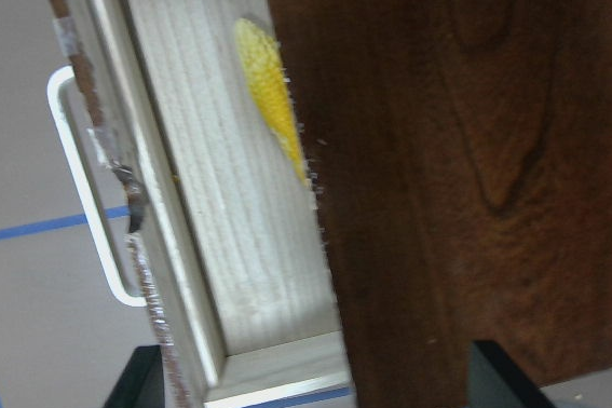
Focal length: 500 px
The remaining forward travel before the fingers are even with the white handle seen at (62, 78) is 0.165 metres.
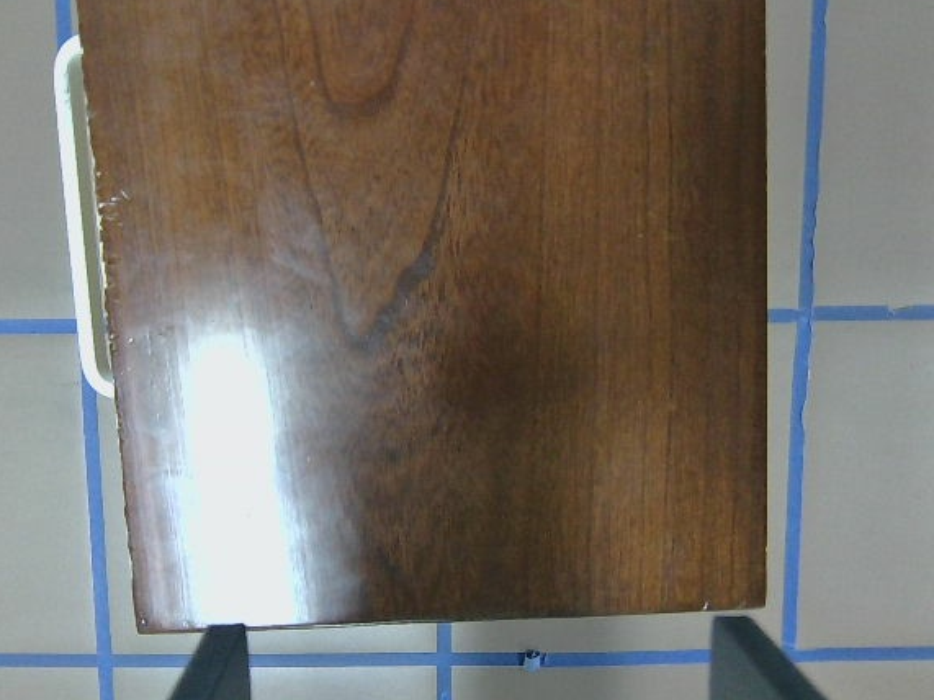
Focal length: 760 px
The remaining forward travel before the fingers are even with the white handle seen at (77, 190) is 0.235 metres.
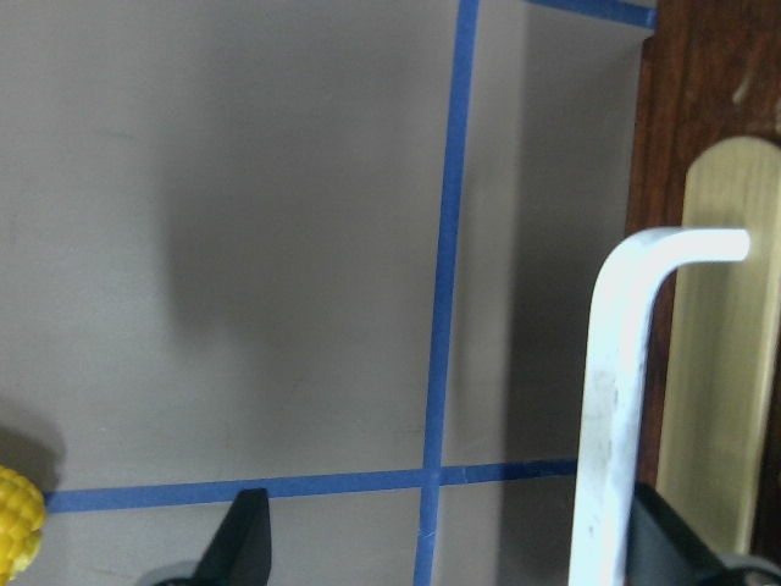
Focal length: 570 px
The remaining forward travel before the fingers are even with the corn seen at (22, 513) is 0.041 metres.
